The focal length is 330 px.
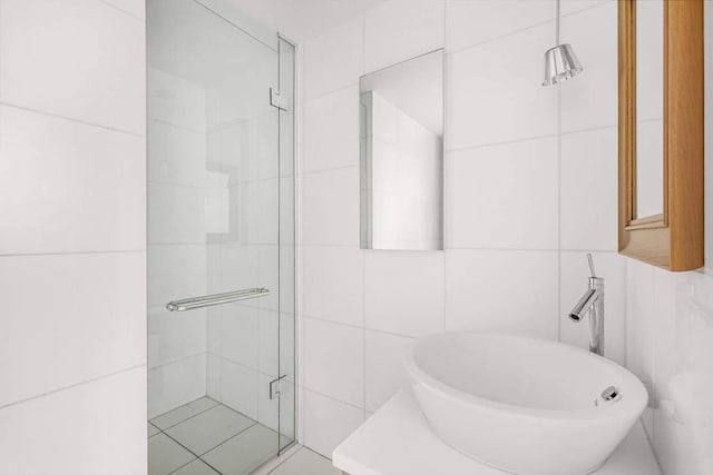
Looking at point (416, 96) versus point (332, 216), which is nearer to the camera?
point (416, 96)

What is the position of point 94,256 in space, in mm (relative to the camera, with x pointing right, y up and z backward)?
(-714, -52, -903)

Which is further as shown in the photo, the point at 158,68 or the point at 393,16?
the point at 393,16

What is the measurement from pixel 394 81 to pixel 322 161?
49 centimetres

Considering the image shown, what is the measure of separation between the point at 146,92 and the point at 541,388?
1.47 metres

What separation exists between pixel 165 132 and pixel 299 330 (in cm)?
109

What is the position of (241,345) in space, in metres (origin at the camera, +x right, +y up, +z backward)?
(-0.50, -0.47, -1.43)

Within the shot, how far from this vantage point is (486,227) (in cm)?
116

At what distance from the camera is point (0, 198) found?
764 millimetres

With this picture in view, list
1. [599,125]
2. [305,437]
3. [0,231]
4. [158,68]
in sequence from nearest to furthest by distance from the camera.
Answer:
[0,231] → [599,125] → [158,68] → [305,437]

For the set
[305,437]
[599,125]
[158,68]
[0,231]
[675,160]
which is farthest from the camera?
[305,437]

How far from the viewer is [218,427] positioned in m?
1.35

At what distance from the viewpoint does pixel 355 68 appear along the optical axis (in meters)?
1.51

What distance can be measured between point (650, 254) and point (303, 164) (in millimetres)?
1503

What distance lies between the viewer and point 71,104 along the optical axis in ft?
2.84

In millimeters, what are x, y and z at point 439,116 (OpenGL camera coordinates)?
(311, 456, -1245)

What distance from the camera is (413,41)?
133 cm

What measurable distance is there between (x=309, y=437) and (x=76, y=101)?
5.46ft

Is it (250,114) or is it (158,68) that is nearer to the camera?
(158,68)

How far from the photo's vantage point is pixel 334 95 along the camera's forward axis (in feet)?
5.17

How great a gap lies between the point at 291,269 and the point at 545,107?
1.27 meters

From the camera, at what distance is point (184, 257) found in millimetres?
1227

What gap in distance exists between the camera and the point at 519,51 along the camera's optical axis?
1.10 meters
